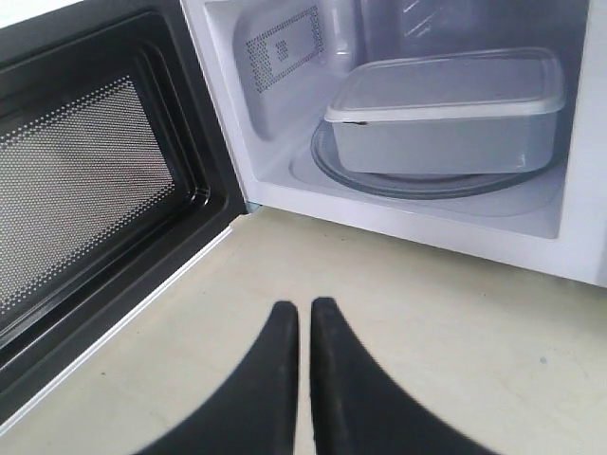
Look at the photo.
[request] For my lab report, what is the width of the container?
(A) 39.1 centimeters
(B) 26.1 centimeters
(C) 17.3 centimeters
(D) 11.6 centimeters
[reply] (C)
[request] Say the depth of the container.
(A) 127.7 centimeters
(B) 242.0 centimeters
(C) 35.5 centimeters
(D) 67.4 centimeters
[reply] (C)
